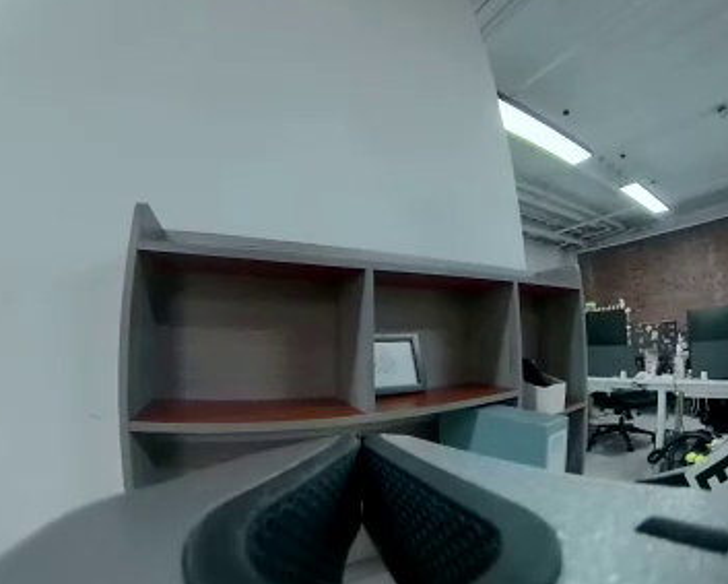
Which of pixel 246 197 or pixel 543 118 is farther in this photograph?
pixel 543 118

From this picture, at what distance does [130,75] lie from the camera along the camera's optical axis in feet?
1.392

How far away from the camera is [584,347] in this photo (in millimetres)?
636

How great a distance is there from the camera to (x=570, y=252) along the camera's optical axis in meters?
4.934

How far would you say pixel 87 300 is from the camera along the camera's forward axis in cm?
37.5

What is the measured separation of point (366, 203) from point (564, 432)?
51.8 cm

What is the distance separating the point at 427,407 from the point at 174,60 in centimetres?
77.8

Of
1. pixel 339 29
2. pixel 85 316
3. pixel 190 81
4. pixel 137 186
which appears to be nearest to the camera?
pixel 85 316

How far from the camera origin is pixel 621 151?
246.0 cm

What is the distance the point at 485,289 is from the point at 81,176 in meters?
0.766

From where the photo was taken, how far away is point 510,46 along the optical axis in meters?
1.517

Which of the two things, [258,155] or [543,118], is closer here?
[258,155]

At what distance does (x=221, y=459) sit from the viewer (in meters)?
0.427

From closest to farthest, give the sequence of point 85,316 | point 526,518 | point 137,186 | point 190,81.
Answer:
1. point 526,518
2. point 85,316
3. point 137,186
4. point 190,81

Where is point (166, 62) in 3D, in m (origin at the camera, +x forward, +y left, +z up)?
(0.455, 0.380, 0.446)

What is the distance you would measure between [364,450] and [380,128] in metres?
0.682

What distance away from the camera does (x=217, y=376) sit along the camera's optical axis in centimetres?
44.2

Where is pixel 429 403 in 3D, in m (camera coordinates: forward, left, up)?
(0.468, -0.104, -0.174)

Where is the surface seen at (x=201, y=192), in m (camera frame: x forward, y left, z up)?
(0.467, 0.271, 0.165)

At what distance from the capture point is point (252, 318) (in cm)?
47.7

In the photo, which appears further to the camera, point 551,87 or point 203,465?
point 551,87

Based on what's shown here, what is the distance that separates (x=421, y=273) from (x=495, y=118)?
27.27 inches

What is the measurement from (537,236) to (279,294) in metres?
4.759
